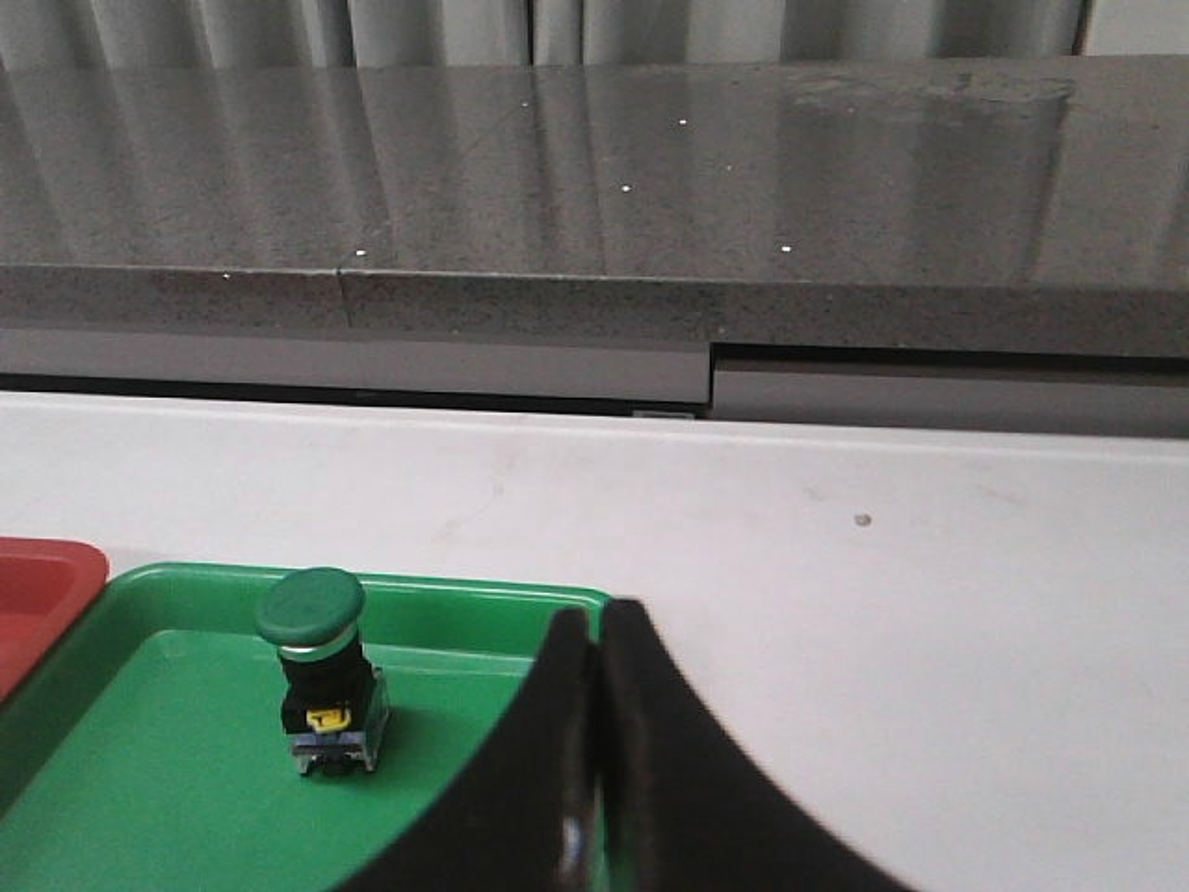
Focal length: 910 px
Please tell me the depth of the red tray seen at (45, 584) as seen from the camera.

Roughly 43.8 cm.

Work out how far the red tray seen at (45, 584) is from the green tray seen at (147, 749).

Roughly 11.6 cm.

